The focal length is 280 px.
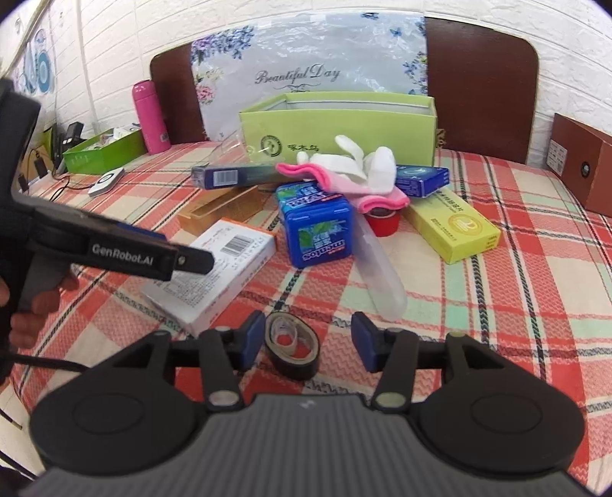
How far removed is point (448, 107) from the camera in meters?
0.41

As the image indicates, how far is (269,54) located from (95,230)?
0.51 meters

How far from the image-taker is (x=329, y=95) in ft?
1.52

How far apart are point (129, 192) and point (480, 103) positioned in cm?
63.5

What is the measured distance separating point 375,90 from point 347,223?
345 millimetres

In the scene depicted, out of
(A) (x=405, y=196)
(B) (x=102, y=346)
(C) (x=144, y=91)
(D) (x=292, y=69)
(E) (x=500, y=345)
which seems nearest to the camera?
(E) (x=500, y=345)

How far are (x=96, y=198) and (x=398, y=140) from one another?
1.743ft

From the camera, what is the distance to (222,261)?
227 mm

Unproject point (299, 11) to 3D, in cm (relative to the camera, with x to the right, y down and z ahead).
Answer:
(-1.4, -44.8, 40.2)

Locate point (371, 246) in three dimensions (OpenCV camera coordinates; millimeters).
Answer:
(51, -1, 221)

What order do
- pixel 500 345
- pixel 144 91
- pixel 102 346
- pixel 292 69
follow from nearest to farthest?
pixel 500 345, pixel 102 346, pixel 292 69, pixel 144 91

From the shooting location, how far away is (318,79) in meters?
0.46

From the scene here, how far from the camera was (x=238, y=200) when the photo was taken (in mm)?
299

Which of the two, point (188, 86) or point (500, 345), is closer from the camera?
point (500, 345)

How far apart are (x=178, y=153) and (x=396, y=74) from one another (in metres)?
0.47

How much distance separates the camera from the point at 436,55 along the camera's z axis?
1.183ft

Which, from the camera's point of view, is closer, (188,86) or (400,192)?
(400,192)

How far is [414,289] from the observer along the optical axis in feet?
0.70

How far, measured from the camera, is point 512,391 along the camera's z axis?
0.160ft

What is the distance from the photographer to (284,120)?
1.205 ft

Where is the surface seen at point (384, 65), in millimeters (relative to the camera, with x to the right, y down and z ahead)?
(134, -314, 405)

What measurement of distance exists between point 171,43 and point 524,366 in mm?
842

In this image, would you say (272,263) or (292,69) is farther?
(292,69)
